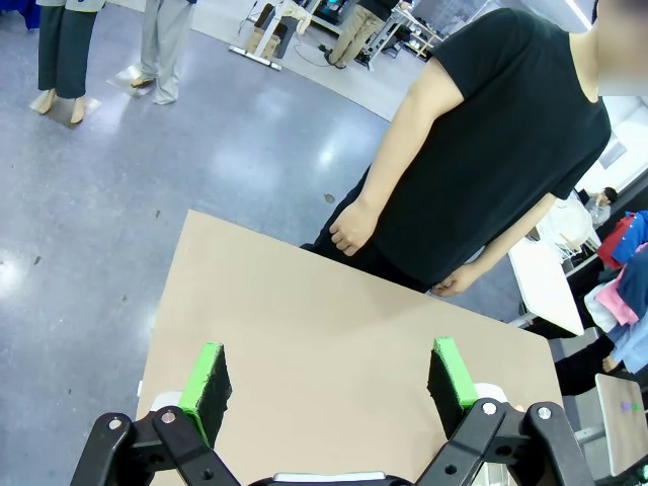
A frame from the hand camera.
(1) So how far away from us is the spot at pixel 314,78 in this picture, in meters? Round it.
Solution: ~3.1m
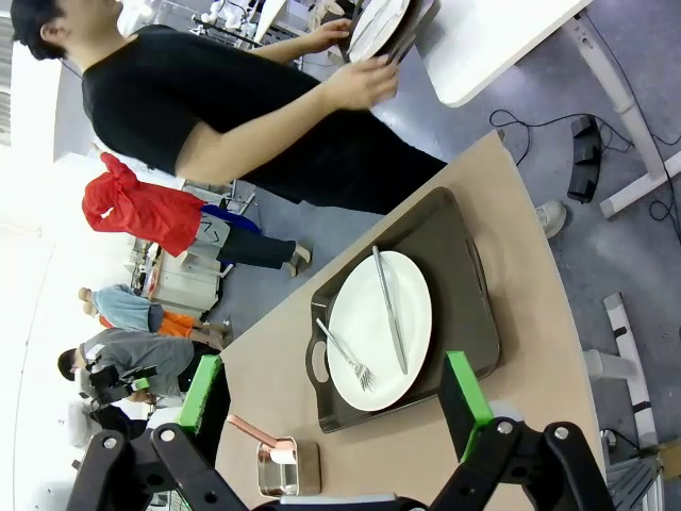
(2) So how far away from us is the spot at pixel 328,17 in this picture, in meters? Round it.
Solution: ~2.8m
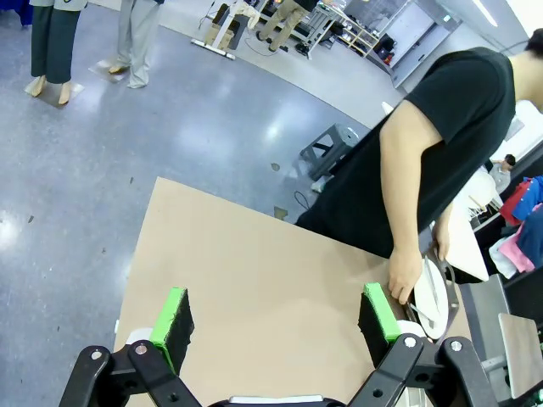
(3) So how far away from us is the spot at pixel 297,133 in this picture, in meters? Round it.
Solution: ~2.6m
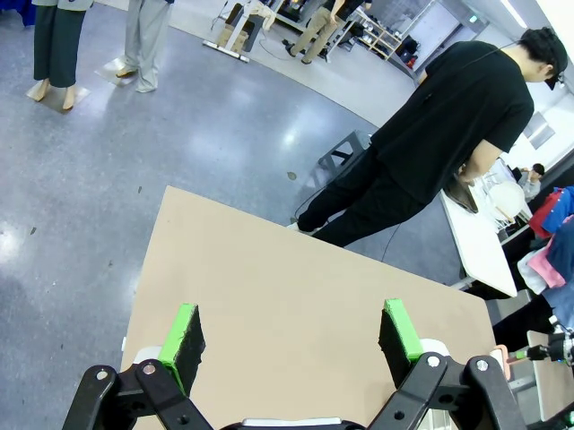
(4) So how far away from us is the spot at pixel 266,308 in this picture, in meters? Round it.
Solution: ~0.6m
